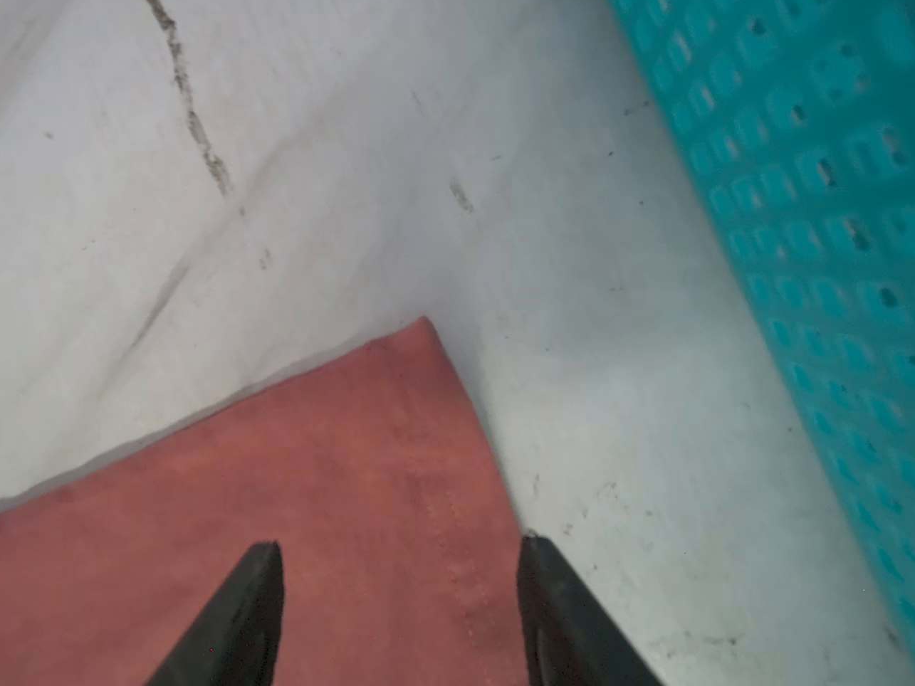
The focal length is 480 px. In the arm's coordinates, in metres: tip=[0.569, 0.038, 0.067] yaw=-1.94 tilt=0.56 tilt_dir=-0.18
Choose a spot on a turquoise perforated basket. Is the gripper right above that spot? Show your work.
Turquoise perforated basket: at (904, 246)
Where the gripper would land: (409, 495)
Gap right in the picture ≈ 0.074 m
Gap up in the picture ≈ 0.053 m
Picture right, in the arm's axes = (cos(yaw), sin(yaw)) = (cos(-1.94), sin(-1.94)) = (-0.361, -0.933)
Picture up, in the arm's axes = (-sin(yaw), cos(yaw)) = (0.933, -0.361)
Move = gap right · picture right + gap up · picture up = 0.074 · (-0.361, -0.933) + 0.053 · (0.933, -0.361) = (0.023, -0.088) m
Goal = tip + move = (0.569, 0.038) + (0.023, -0.088) = (0.592, -0.050) m
Length of the move = √(0.023² + (-0.088)²) = 0.091 m
Lined up (within 0.02 m)? 0.091 ≥ 0.02, so no
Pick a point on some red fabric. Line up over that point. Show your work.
Red fabric: at (12, 629)
Where the gripper would land: (409, 495)
Gap right in the picture ≈ -0.122 m
Gap up in the picture ≈ -0.040 m
Picture right, in the arm's axes = (cos(yaw), sin(yaw)) = (cos(-1.94), sin(-1.94)) = (-0.361, -0.933)
Picture up, in the arm's axes = (-sin(yaw), cos(yaw)) = (0.933, -0.361)
Move = gap right · picture right + gap up · picture up = -0.122 · (-0.361, -0.933) + (-0.040) · (0.933, -0.361) = (0.007, 0.128) m
Goal = tip + move = (0.569, 0.038) + (0.007, 0.128) = (0.576, 0.166) m
Length of the move = √(0.007² + 0.128²) = 0.128 m
Lined up before moving (within 0.02 m)? 0.128 ≥ 0.02, so no
